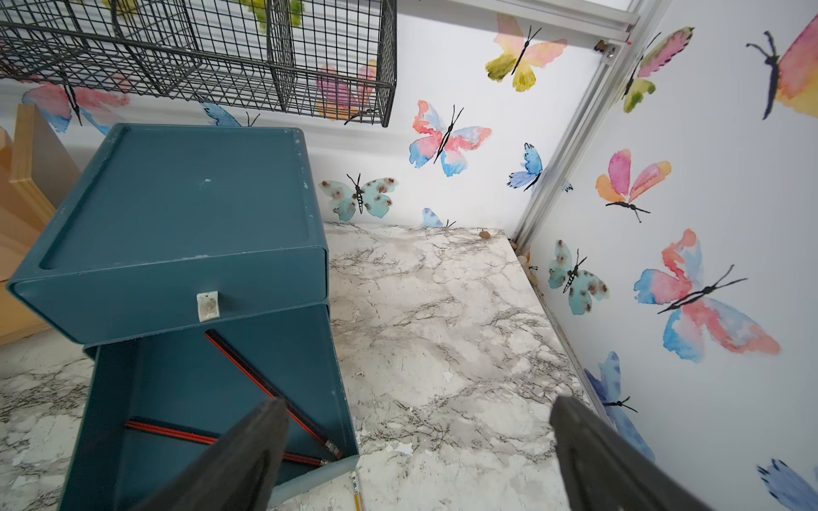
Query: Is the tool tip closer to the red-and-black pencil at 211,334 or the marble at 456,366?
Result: red-and-black pencil
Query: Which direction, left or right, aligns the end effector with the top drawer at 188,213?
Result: left
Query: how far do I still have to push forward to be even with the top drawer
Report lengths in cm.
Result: 15.8
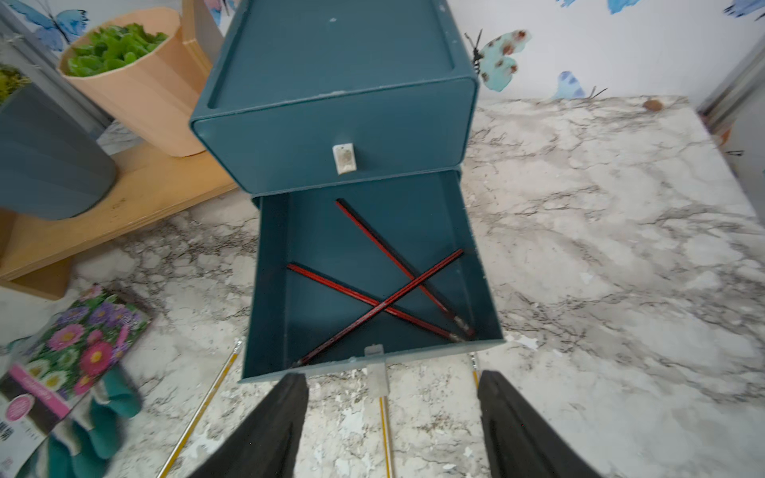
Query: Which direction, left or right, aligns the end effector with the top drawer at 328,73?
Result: left
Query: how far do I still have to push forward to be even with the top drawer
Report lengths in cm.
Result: 14.6
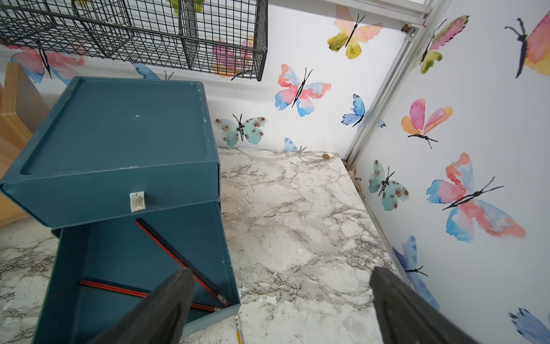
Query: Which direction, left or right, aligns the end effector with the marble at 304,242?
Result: right
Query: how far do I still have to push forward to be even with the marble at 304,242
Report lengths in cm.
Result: 25.6
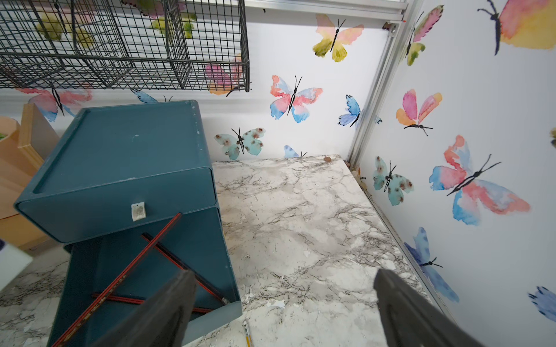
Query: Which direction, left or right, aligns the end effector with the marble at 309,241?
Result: right
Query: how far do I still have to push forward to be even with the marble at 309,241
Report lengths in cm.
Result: 26.5
